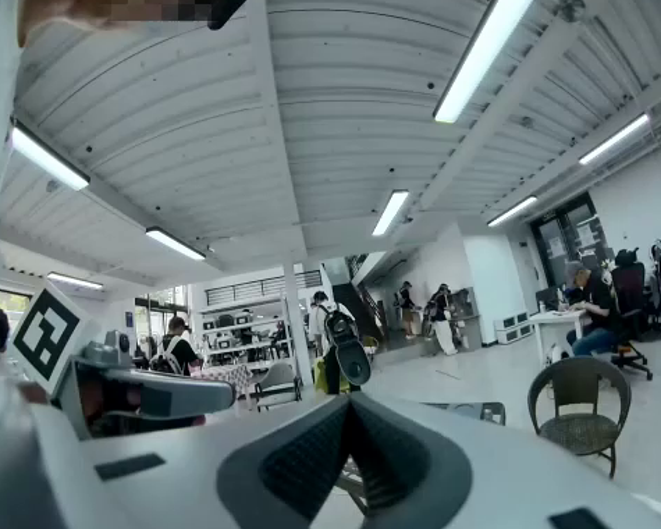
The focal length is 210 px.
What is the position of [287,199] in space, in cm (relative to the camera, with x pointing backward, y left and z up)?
(-266.4, 55.4, 83.2)

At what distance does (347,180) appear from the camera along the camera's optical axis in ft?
8.71

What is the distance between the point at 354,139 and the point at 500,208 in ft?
11.65

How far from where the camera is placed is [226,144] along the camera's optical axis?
69.99 inches

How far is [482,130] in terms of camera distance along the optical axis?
1717 mm

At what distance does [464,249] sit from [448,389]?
290.2 cm

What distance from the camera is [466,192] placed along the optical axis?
3186mm

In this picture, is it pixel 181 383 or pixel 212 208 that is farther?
pixel 212 208

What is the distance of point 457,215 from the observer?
4033 mm

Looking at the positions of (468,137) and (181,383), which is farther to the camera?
(468,137)

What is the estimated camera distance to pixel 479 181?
2.86 meters

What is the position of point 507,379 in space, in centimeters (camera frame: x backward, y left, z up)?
(-184.8, -219.2, -138.3)

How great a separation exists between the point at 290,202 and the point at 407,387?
305.1 centimetres

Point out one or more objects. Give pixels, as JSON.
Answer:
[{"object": "round wicker chair", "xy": [580, 404]}]

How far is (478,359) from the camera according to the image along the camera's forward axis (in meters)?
2.87

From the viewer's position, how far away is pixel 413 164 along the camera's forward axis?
2.47 m

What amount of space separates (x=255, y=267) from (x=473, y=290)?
469.6 cm

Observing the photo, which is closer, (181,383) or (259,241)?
(181,383)
